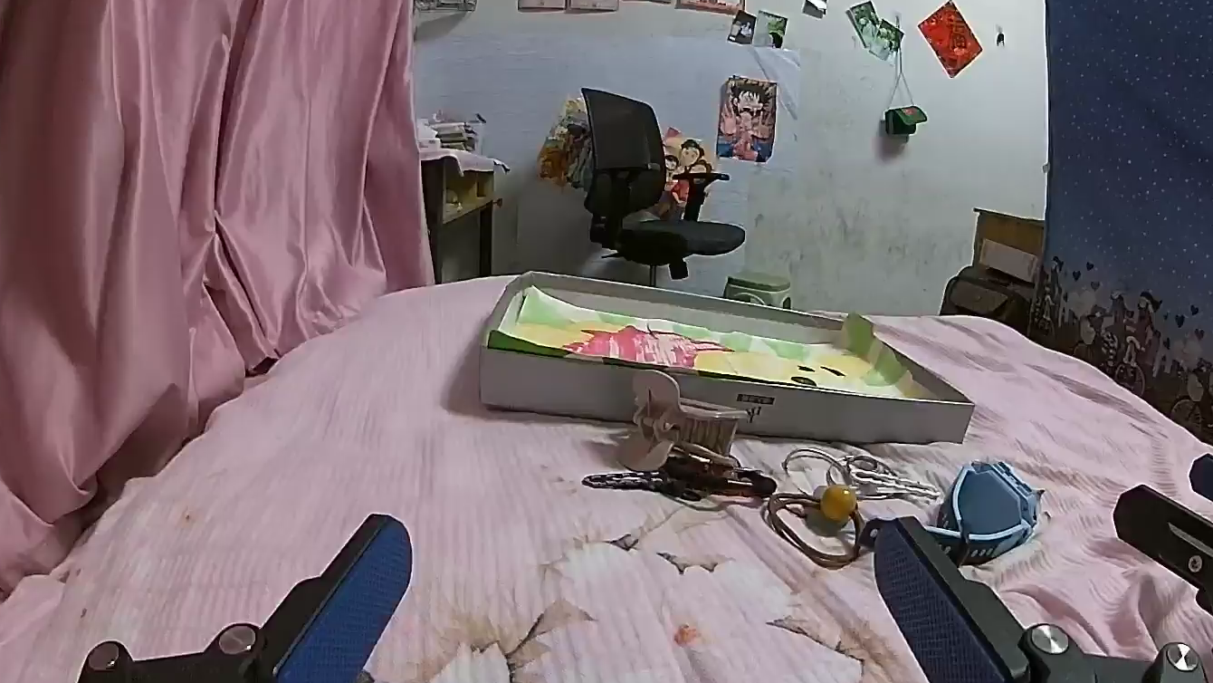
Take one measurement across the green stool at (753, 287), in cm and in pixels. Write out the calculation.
True span ≈ 26.3 cm
Endpoints: (727, 282), (790, 294)
Span in the image = sqrt((790 - 727)^2 + (294 - 282)^2) = 64 px
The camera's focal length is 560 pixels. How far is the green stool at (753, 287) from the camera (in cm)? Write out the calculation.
Distance from the camera = focal length * true span / span in the image = 560 * 26.3 / 64 = 230.1 cm
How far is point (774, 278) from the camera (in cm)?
232.1
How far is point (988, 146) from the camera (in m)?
2.372
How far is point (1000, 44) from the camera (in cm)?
219.6
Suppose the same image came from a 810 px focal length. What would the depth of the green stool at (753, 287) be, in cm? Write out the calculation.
Distance from the camera = focal length * true span / span in the image = 810 * 26.3 / 64 = 332.9 cm
